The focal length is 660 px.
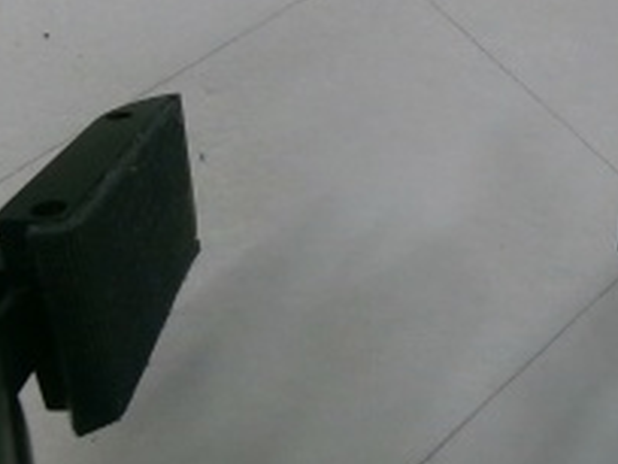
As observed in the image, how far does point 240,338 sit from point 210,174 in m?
0.035

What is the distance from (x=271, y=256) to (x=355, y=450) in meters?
0.039

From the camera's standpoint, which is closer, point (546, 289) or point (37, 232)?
point (37, 232)

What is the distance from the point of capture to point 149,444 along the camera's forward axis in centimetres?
11.5

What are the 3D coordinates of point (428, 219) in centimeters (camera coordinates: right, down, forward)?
(2.4, -0.2, 12.9)

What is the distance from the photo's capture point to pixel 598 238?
4.96 inches

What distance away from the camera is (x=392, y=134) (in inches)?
5.39

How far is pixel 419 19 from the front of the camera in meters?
0.148

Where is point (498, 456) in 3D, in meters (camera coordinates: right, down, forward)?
(0.032, 0.038, 0.111)

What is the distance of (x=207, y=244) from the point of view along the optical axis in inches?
5.09

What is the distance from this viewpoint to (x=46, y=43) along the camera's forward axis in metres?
0.149

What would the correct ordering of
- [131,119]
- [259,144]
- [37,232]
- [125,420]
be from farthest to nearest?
1. [259,144]
2. [125,420]
3. [131,119]
4. [37,232]

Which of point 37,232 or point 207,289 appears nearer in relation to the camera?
point 37,232

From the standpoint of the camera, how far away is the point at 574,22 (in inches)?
5.77

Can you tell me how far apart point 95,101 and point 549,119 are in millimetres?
97

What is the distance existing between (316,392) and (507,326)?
0.121 ft

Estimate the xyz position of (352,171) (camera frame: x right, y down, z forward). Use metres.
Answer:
(0.009, -0.012, 0.134)

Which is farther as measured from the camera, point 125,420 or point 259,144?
point 259,144

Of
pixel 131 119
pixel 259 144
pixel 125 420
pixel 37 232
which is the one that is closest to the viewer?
pixel 37 232

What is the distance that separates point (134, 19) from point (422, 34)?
2.58 inches

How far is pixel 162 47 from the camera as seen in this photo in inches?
5.83

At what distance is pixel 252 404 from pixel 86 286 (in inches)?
1.92

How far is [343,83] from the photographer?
0.143 meters
